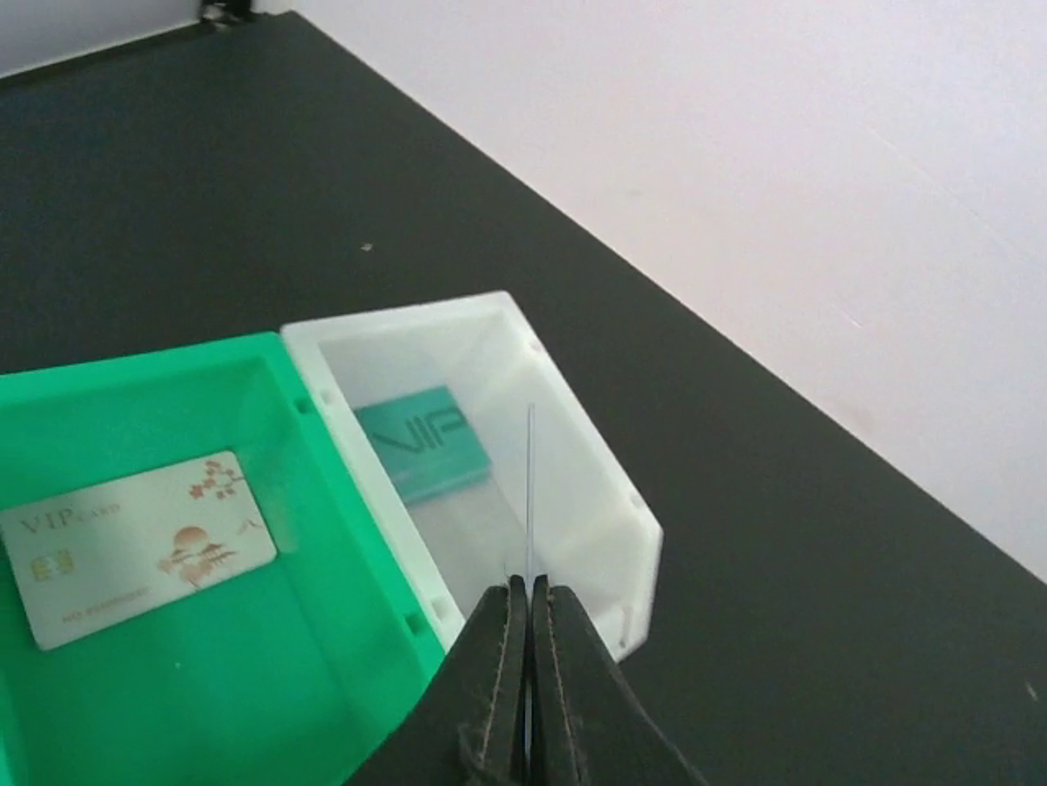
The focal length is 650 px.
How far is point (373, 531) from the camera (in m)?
0.23
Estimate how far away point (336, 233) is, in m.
0.42
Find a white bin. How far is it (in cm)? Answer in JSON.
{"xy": [455, 541], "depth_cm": 32.7}
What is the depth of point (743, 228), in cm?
51.2
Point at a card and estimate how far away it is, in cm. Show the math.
Location: (107, 552)
Edge pixels: (117, 480), (158, 605)
Span in pixels = √((158 − 117)² + (605 − 480)²) = 132 px
Physical span ≈ 5.4 cm
Distance from the camera = focal length × physical span / span in pixels = 650 × 5.4 / 132 = 26.6 cm
